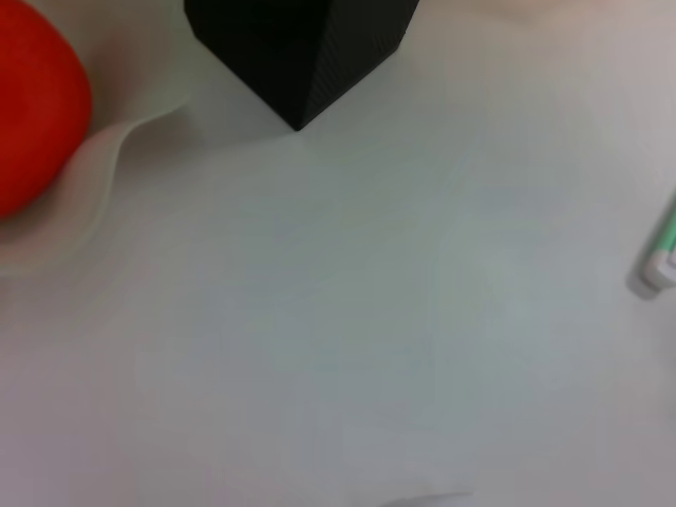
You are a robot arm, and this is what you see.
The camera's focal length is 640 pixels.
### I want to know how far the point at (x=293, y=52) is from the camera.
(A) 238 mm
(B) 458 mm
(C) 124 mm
(A) 238 mm

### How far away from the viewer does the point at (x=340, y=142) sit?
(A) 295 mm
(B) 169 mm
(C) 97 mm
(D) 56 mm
(A) 295 mm

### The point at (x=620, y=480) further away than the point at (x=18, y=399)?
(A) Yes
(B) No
(A) Yes

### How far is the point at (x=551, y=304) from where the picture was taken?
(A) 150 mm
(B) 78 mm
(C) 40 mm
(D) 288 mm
(D) 288 mm

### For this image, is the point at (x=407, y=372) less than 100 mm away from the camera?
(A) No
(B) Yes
(A) No

